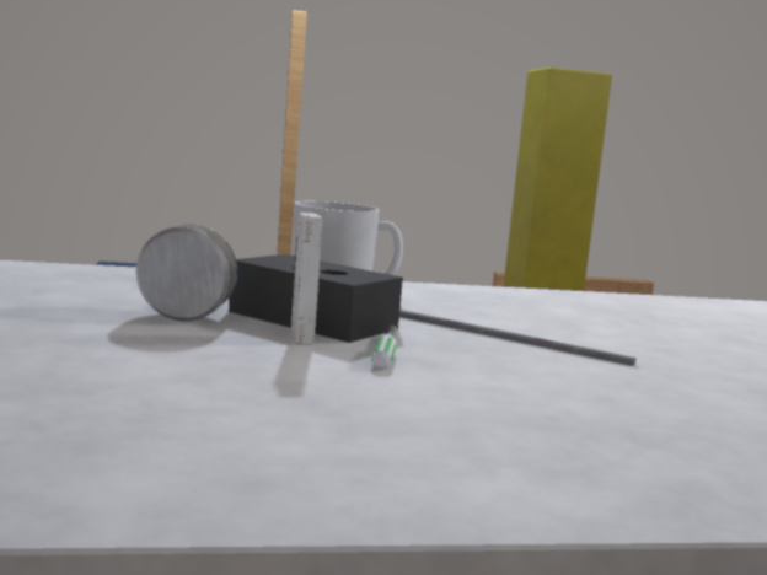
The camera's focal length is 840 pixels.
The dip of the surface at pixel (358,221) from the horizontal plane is 90 deg.
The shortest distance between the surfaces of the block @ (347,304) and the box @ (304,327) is 1.3 cm.
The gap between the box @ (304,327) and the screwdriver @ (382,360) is 5.4 cm.
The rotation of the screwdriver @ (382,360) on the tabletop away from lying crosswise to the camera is 85 deg.
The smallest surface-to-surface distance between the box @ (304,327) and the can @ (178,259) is 6.2 cm.
